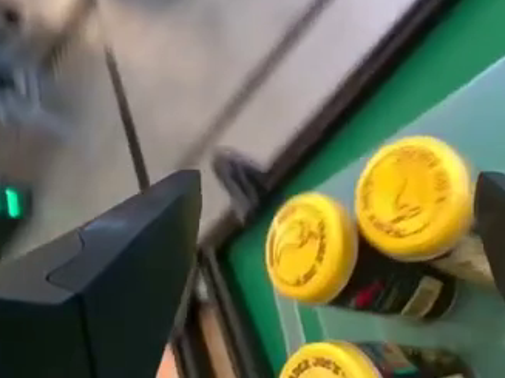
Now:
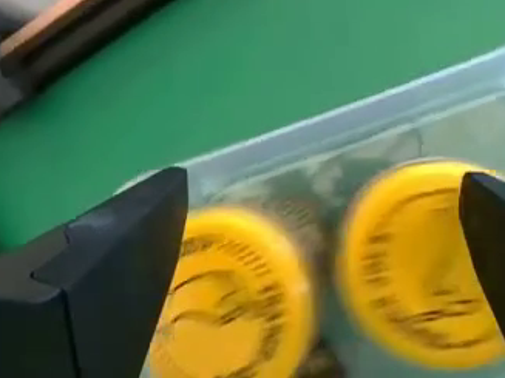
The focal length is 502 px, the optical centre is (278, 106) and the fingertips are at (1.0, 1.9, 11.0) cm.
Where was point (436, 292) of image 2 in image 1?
[401, 206]
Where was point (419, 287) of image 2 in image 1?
[391, 206]
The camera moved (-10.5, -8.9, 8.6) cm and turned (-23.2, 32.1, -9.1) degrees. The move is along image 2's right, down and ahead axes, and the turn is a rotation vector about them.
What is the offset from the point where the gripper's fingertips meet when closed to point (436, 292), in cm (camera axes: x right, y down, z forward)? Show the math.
In image 1: (401, 206)
Lens distortion: small
With the camera's turn undone = (401, 206) rotated by (23.2, -32.1, 9.1) degrees = (108, -10)
Parallax in x = 108 - 436 = -328 px
Pixels from centre = 108 - 278 = -170 px
Depth = (focal length × move right - pixels from centre × move ahead) / parallax = (502 × (-10.5) - (-170) × 8.6) / (-328) = (-5271 - (-1462)) / (-328) = -3809 / (-328) = 11.6 cm
Right of the camera = (x - centre x) × depth / focal length = (436 - 278) × 11.6 / 502 = 3.7 cm
Down from the camera = (y - centre y) × depth / focal length = (292 - 106) × 11.6 / 502 = 4.3 cm
From the fingertips = (right, down, depth) - fingertips = (3.7, 4.3, 11.6) - (1.0, 1.9, 11.0) = (2.7, 2.4, 0.6) cm
Between the fingers? no
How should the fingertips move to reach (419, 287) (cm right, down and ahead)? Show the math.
In image 1: (391, 206)
Lens distortion: small
With the camera's turn undone = (391, 206) rotated by (23.2, -32.1, 9.1) degrees = (97, -12)
Parallax in x = 97 - 419 = -322 px
Pixels from centre = 97 - 278 = -181 px
Depth = (focal length × move right - pixels from centre × move ahead) / parallax = (502 × (-10.5) - (-181) × 8.6) / (-322) = (-5271 - (-1556.6)) / (-322) = -3714.4 / (-322) = 11.5 cm
Right of the camera = (x - centre x) × depth / focal length = (419 - 278) × 11.5 / 502 = 3.2 cm
Down from the camera = (y - centre y) × depth / focal length = (287 - 106) × 11.5 / 502 = 4.1 cm
From the fingertips = (right, down, depth) - fingertips = (3.2, 4.1, 11.5) - (1.0, 1.9, 11.0) = (2.2, 2.2, 0.5) cm
Between the fingers? no
